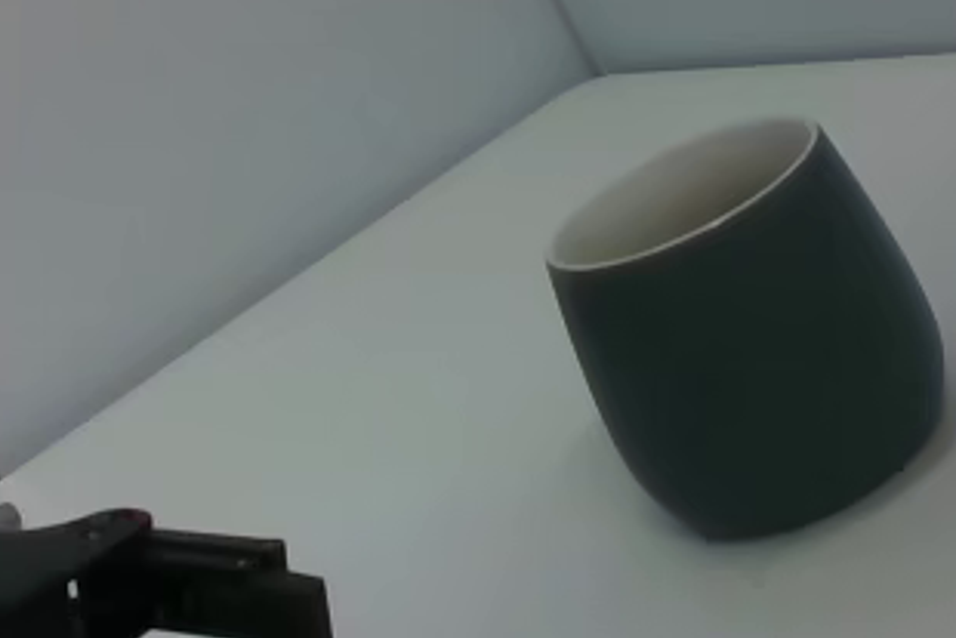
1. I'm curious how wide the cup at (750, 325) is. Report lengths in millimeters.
It's about 89 mm across.
